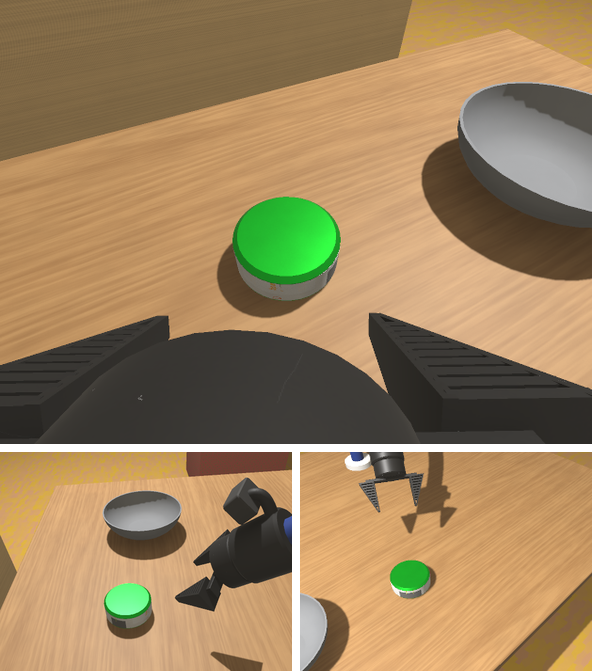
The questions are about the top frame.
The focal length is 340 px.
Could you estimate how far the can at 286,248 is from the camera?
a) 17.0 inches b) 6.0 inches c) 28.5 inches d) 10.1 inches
d) 10.1 inches

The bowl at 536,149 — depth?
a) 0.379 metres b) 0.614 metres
a) 0.379 metres

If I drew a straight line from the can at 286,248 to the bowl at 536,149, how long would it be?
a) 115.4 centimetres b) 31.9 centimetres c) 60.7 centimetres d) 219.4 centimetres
b) 31.9 centimetres

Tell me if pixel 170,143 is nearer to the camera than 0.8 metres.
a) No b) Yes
b) Yes

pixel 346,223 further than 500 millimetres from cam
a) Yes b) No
b) No

